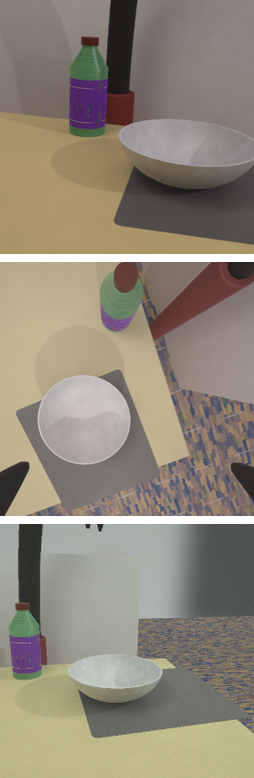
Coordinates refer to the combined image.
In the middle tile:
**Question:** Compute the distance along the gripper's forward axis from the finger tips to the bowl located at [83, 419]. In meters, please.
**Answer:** 0.309 m

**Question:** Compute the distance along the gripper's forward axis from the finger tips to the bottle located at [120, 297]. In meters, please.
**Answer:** 0.181 m

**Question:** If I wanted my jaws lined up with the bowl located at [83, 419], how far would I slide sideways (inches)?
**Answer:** 2.9 in to the left

